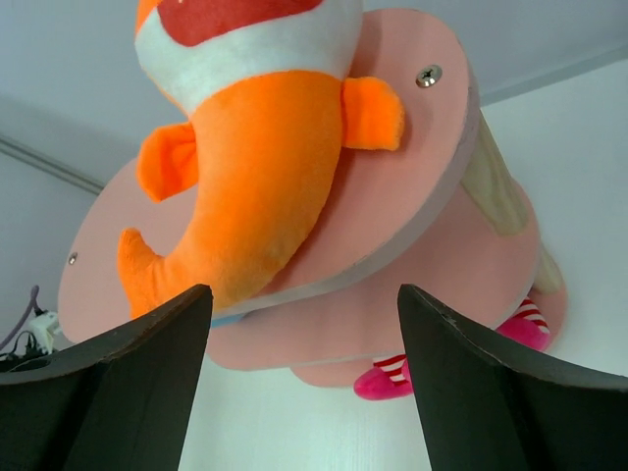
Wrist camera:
Which of these two is further from the camera: pixel (200, 240), pixel (545, 215)? Answer: pixel (545, 215)
which one closer to camera, pixel (169, 289) or pixel (468, 271)? Answer: pixel (169, 289)
Is it the case that pixel (259, 94) lies farther from the camera than pixel (595, 93)? (Y/N) Answer: N
How far does the camera sit from pixel (465, 416) (inches)? Answer: roughly 3.4 inches
